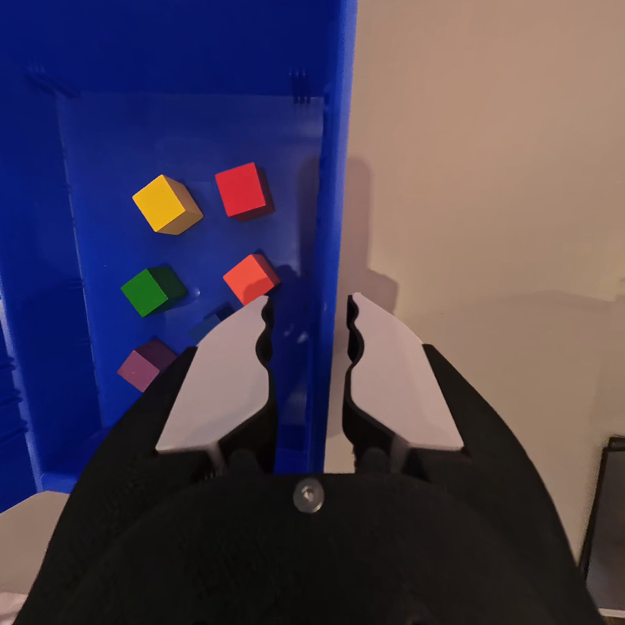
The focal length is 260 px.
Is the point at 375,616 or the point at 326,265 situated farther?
the point at 326,265

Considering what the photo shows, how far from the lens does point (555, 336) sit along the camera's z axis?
18.7 centimetres

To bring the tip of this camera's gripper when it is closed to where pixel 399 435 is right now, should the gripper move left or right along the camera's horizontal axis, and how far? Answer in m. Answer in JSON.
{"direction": "right", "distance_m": 0.023}

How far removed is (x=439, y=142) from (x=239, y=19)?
0.127 m

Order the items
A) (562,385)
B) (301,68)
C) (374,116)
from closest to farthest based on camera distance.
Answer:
1. (301,68)
2. (374,116)
3. (562,385)

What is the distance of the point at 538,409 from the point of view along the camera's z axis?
199 millimetres

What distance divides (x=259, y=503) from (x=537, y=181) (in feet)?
0.750

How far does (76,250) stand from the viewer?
0.654 feet

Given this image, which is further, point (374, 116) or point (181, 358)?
point (374, 116)

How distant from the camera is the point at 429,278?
18.6 cm

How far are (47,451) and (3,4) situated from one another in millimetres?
258

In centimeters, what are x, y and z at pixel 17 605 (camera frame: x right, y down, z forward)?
(-35.3, 35.1, 31.4)

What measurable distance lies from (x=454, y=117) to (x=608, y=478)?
0.324 m

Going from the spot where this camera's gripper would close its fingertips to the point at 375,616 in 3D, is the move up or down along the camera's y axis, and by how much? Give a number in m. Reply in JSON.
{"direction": "down", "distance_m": 0.050}

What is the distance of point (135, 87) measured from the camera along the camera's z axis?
0.552 ft

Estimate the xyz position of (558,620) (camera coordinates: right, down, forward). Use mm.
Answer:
(35, 44, 38)

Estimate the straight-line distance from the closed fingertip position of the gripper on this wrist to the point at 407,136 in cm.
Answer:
12.6

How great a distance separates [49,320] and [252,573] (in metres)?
0.232

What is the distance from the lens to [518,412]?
0.659 ft

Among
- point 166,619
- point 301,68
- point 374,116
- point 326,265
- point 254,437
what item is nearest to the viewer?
point 166,619

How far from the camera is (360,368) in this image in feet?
0.275

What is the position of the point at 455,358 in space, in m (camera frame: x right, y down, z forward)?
(0.107, 0.035, 0.197)

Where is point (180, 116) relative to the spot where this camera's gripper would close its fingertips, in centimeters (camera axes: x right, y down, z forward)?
(-8.7, -12.4, 2.9)

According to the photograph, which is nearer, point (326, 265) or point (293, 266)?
point (326, 265)

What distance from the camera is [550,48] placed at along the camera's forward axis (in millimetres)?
153

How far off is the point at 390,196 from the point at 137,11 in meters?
0.155

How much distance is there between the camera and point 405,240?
0.598ft
